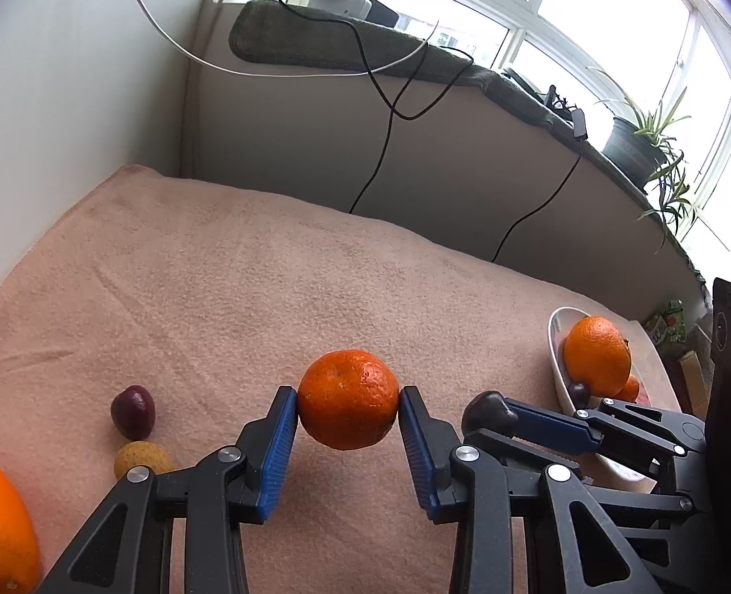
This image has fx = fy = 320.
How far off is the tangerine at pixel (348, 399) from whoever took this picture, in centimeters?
roughly 10.4 centimeters

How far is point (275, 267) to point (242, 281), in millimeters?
roughly 26 millimeters

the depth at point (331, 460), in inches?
roughly 5.2 inches

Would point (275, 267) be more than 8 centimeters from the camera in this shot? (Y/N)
Y

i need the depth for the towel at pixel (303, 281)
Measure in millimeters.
roughly 204 millimeters

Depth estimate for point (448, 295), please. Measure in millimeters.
roughly 251 millimeters

